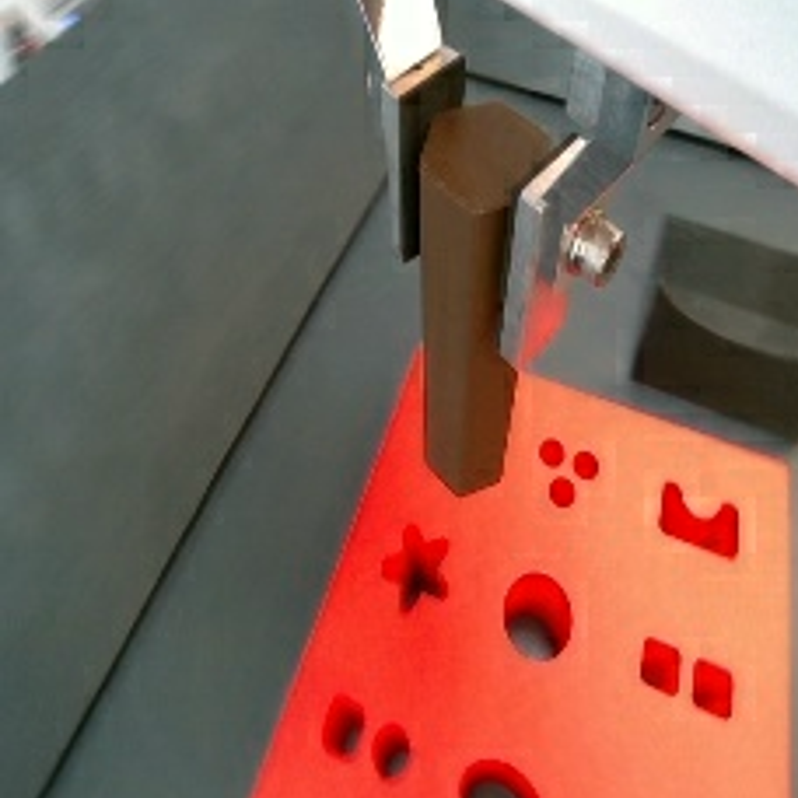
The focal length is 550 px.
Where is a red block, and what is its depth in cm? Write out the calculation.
Pixel: (544, 642)
Edge pixels: (327, 596), (789, 596)
Span in pixels = 789 - 327 = 462 px
Actual span: about 24.0 cm
Depth = focal length * actual span / span in pixels = 550 * 24.0 / 462 = 28.6 cm
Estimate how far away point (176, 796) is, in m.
0.294
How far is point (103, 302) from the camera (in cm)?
32.0
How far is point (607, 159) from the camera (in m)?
0.102
